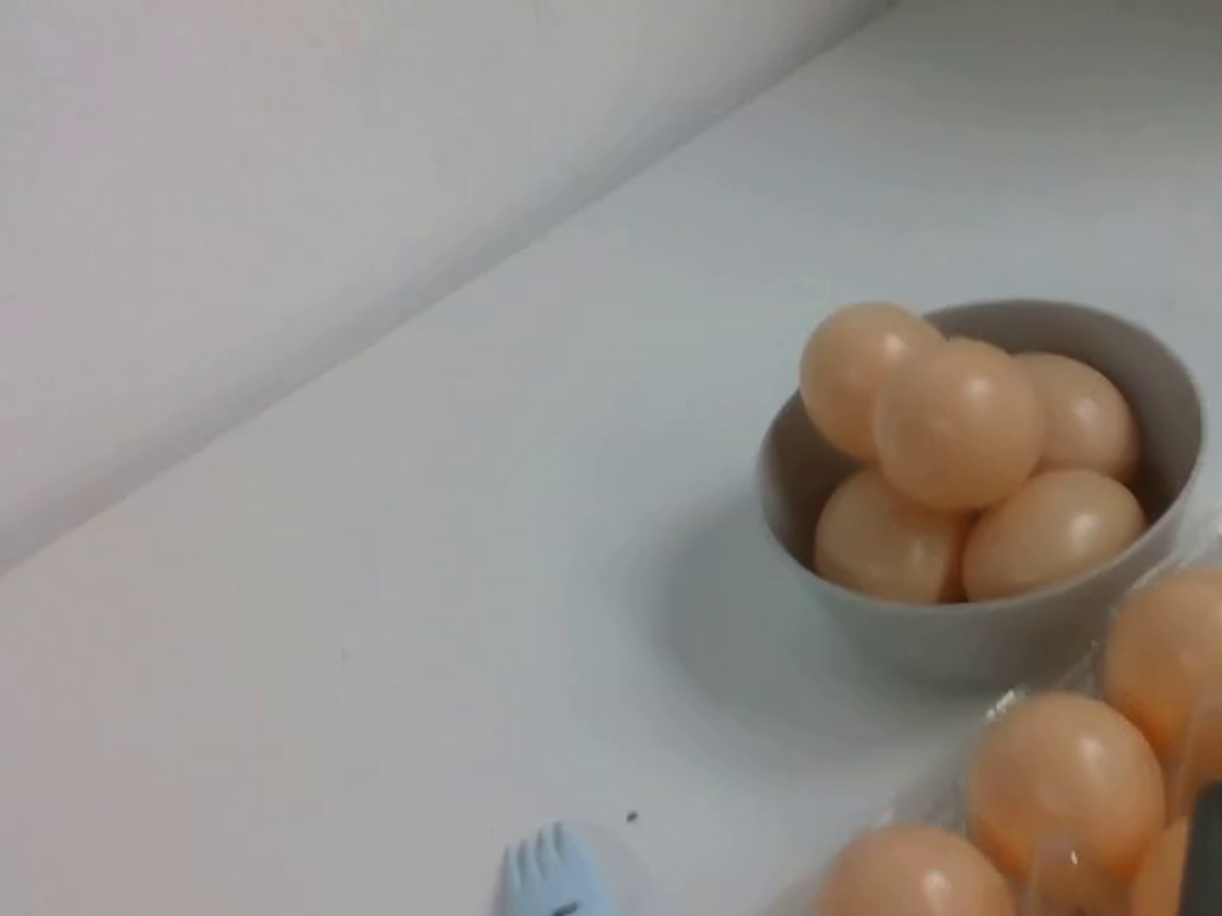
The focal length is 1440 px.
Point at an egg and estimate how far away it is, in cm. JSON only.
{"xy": [957, 414], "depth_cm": 36.9}
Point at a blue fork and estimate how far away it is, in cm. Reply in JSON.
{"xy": [561, 912], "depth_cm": 39.2}
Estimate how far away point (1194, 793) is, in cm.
34.0
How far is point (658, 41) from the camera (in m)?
0.674
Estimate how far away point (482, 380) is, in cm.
60.9
